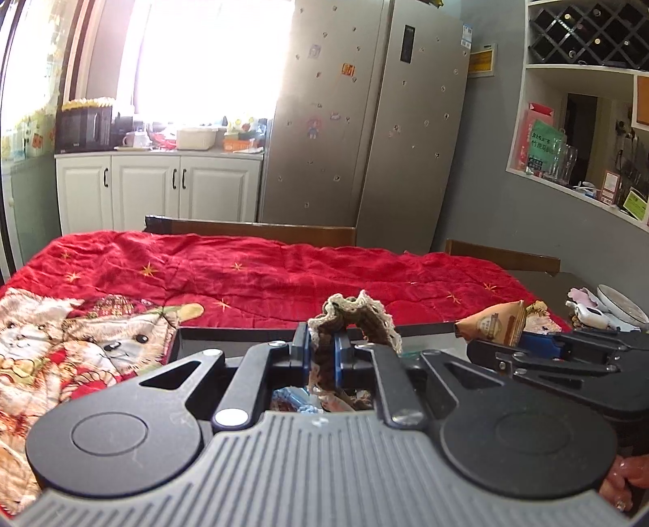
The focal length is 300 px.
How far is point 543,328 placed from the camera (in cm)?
40.0

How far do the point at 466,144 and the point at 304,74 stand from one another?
89.5 cm

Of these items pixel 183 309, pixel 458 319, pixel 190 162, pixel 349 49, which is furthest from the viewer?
pixel 190 162

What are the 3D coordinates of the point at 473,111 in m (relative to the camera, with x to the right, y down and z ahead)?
(0.800, -0.767, 1.301)

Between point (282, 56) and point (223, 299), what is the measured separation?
1.123 m

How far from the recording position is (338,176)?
1331mm

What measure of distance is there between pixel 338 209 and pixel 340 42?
780 millimetres

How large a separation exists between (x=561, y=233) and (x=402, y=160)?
2.627ft

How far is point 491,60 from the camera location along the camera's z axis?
44.15 inches

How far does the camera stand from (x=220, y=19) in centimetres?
150.8

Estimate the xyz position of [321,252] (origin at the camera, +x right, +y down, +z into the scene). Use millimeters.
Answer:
(1, -9, 521)

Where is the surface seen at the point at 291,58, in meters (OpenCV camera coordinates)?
(-0.123, -0.833, 1.061)

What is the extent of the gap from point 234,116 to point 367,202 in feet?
3.385

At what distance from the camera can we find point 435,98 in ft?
4.108

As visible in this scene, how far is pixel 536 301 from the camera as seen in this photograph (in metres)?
0.469

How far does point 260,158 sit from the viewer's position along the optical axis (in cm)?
157.0

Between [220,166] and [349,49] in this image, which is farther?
[220,166]

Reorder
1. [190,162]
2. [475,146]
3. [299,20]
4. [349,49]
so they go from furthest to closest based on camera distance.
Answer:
[190,162]
[475,146]
[349,49]
[299,20]

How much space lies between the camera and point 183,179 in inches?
59.90

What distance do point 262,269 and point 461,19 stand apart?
6.371 feet

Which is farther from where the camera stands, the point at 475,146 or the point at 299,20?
the point at 475,146

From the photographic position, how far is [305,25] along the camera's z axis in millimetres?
1003
